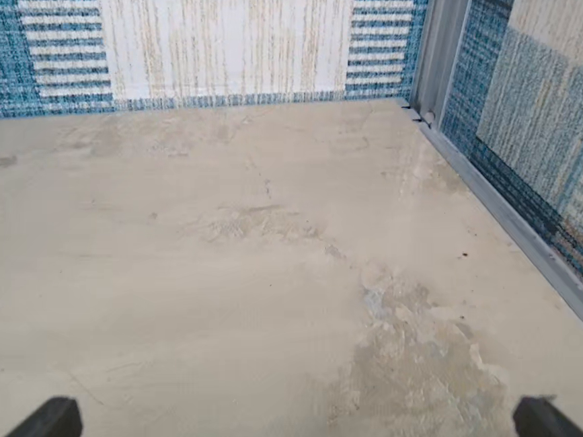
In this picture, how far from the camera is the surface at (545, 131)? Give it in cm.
Somewhere near 38.1 centimeters.

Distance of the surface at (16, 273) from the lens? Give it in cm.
Depth: 28.5 centimeters.

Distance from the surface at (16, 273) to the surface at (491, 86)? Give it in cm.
About 43.0 centimeters.

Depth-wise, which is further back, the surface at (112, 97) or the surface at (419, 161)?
The surface at (112, 97) lies farther out.

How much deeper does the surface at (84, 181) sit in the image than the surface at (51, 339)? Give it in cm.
10.4 centimeters more distance.

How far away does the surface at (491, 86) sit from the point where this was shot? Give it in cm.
I'd estimate 44.2 centimeters.

